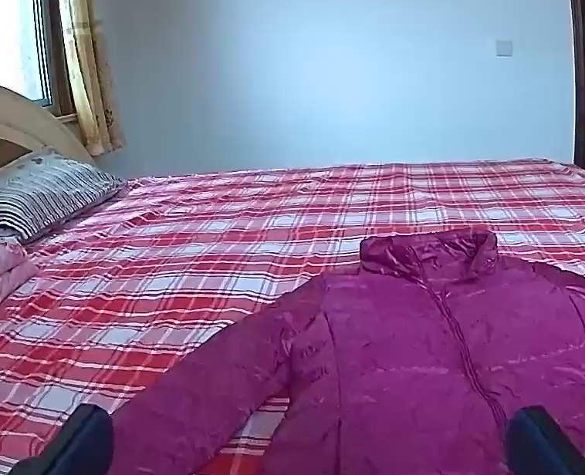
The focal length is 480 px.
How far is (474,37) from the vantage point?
2146mm

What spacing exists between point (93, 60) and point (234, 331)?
5.583 feet

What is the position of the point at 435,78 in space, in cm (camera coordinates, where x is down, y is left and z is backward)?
(-81.5, -71.5, -224.5)

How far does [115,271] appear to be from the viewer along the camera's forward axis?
89.0 cm

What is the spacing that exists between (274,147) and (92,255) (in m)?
1.576

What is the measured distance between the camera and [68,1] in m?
1.692

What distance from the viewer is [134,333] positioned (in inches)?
25.86

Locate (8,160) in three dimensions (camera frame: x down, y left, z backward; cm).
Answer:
(-28.0, 96.9, -141.0)

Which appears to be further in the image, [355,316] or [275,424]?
[355,316]

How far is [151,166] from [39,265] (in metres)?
1.667

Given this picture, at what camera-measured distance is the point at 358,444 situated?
1.271 ft

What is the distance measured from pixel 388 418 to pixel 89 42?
1946 millimetres

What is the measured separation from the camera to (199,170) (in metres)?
2.535

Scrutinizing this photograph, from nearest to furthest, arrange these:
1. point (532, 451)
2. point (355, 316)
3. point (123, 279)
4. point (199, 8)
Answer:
point (532, 451), point (355, 316), point (123, 279), point (199, 8)

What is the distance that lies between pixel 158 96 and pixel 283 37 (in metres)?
0.732

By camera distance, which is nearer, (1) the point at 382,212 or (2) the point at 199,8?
(1) the point at 382,212

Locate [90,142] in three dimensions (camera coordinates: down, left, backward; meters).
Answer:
(-0.420, 0.869, -1.901)

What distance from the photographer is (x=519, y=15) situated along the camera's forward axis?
2.072m

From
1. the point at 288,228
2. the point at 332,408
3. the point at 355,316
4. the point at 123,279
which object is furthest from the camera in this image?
the point at 288,228

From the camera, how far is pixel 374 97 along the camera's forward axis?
2312 millimetres

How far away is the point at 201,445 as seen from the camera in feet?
1.342

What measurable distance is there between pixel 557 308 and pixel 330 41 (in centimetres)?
203.4

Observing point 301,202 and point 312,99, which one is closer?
point 301,202
